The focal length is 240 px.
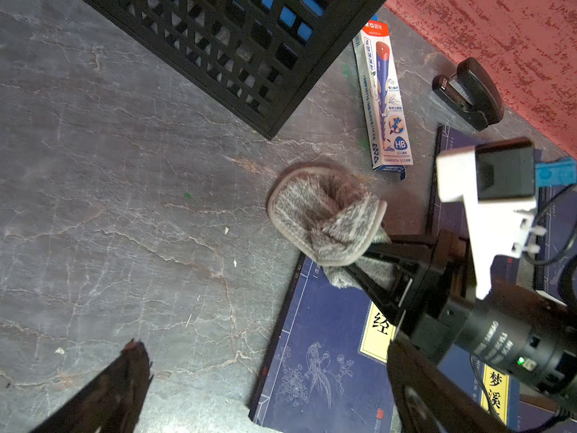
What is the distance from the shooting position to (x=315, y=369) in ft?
0.764

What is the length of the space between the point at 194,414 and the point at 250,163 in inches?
8.12

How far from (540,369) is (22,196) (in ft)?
1.208

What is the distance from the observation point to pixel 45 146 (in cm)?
17.3

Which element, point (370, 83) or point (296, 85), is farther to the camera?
point (370, 83)

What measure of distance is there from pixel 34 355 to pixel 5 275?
56mm

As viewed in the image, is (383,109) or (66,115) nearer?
(66,115)

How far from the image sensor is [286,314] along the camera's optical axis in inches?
8.82

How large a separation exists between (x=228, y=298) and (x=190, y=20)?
0.208m

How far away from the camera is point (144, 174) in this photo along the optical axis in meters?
0.199

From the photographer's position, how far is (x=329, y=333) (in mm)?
241

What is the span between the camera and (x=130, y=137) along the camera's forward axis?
19.8 centimetres

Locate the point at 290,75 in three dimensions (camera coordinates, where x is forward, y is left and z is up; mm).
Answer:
(177, -1, 96)

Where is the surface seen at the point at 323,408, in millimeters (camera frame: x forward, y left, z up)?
(231, -32, -167)

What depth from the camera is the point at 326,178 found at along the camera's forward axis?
24.5 cm

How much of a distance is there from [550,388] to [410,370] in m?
0.160

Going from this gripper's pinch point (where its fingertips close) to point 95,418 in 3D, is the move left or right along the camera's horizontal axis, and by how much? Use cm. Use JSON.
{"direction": "left", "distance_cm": 4.5}

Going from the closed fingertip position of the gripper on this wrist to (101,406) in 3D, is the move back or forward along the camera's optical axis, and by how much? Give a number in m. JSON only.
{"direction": "back", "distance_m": 0.030}

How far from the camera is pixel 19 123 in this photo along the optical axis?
168 mm

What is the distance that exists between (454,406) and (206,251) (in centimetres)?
18.5

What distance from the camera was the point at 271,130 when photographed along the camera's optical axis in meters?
0.239

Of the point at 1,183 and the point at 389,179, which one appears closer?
the point at 1,183

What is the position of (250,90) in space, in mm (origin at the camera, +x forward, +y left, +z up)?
(206, 33, 101)

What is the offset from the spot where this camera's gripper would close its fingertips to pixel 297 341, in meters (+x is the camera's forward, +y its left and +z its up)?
(0.131, -0.016, -0.058)

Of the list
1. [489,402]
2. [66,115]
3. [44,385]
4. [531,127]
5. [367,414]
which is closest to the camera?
[44,385]

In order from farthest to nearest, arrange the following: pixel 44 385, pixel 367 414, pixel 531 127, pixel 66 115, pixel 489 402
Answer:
pixel 531 127
pixel 489 402
pixel 367 414
pixel 66 115
pixel 44 385

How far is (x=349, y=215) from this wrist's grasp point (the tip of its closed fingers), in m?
0.132
